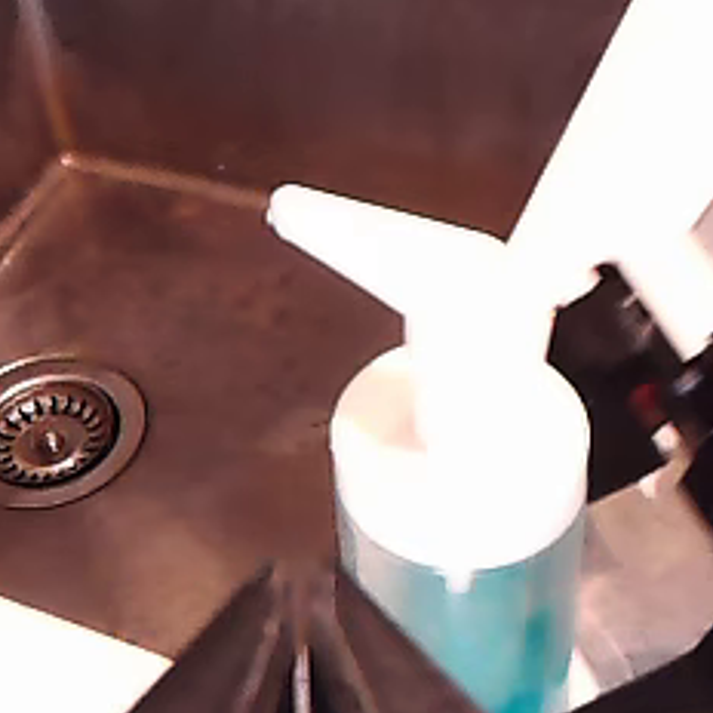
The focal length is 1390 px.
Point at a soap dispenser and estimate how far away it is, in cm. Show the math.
Pixel: (459, 431)
Opposite edges: (336, 474), (585, 420)
Apparent size = √((585 - 336)² + (474 - 420)²) = 255 px
Real size ≈ 5.9 cm
Distance from the camera = focal length × real size / apparent size = 1390 × 5.9 / 255 = 32.2 cm
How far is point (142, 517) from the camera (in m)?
0.736
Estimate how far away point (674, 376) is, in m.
0.375
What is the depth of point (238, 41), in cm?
83.2
